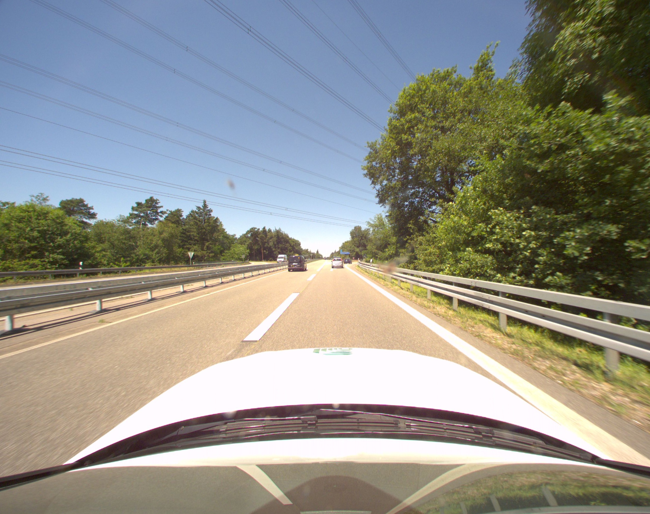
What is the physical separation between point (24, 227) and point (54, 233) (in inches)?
115

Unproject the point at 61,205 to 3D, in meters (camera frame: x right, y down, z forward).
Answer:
(-55.35, -10.27, 50.16)

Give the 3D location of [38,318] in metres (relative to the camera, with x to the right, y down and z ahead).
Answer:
(-7.87, 1.68, 6.58)

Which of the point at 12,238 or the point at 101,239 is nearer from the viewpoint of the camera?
the point at 12,238

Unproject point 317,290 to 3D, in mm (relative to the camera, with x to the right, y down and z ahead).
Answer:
(-564, 1603, 11268)

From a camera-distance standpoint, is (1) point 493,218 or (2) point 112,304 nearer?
(1) point 493,218

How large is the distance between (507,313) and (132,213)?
85829 millimetres

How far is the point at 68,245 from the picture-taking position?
1402 inches

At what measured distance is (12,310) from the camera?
16.5 feet

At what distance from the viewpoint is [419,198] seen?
2162 centimetres

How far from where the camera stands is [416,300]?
8403mm

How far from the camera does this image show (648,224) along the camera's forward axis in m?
4.12

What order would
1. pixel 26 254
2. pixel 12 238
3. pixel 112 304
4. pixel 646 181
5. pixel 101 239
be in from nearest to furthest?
pixel 646 181, pixel 112 304, pixel 12 238, pixel 26 254, pixel 101 239

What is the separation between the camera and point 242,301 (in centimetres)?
867

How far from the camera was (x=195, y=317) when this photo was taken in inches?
254

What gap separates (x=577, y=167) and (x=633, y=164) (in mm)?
759

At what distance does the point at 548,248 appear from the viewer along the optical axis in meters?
5.52

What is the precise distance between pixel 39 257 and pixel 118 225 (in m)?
17.5

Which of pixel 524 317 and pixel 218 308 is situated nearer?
pixel 524 317

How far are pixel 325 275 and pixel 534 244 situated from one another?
1570cm

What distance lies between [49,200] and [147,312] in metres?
81.7

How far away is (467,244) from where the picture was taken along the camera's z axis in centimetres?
969

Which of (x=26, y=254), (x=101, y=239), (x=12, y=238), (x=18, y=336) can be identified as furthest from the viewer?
(x=101, y=239)
